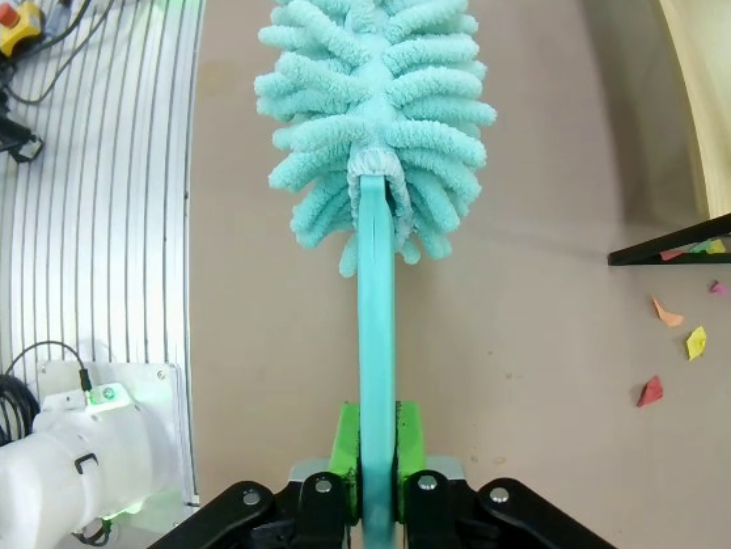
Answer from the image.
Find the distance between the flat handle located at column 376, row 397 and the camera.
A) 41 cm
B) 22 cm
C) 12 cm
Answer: C
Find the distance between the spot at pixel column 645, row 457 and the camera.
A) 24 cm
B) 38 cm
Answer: B
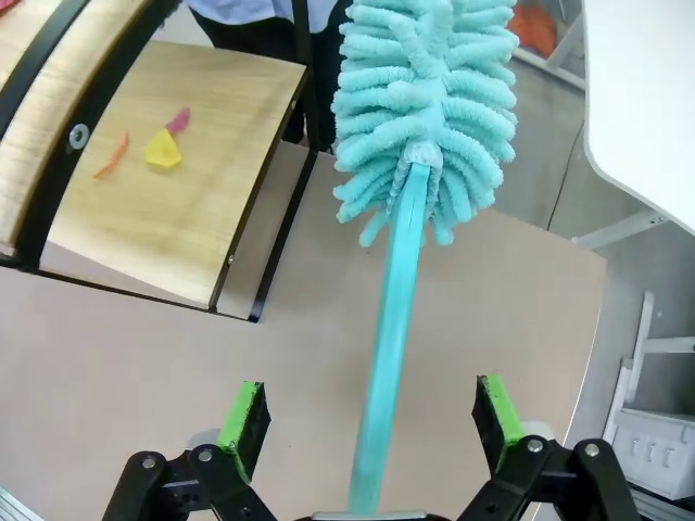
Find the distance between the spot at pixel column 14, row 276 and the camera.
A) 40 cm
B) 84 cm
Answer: A
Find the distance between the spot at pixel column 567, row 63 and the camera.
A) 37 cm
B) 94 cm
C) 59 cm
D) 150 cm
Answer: D
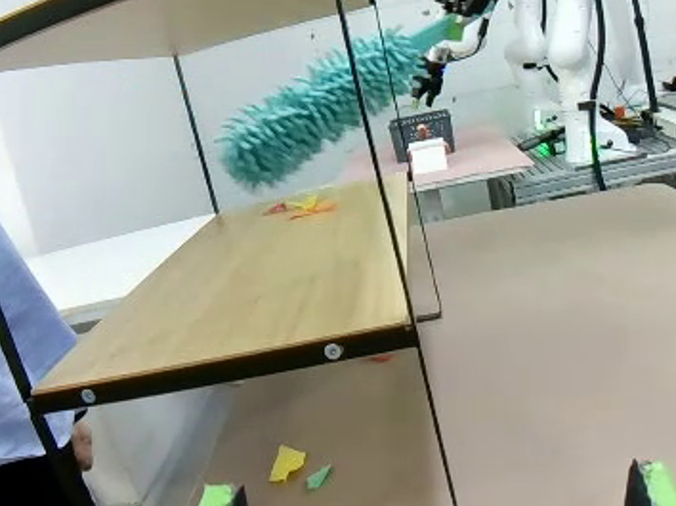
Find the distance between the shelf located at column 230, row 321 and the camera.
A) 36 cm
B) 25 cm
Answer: A
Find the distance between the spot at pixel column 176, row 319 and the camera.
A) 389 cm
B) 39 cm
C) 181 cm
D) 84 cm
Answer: B
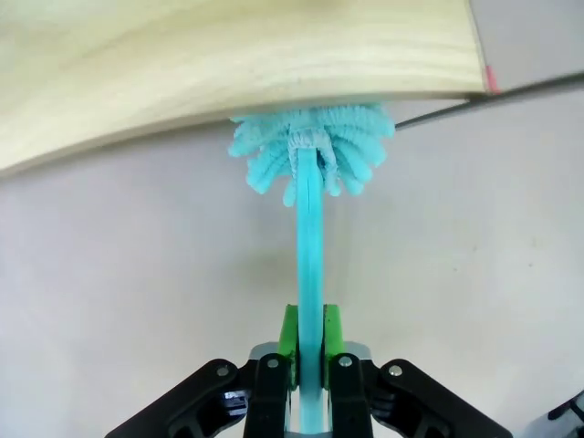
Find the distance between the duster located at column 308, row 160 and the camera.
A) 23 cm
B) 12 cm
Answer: B
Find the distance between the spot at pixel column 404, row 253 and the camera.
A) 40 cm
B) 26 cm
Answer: B
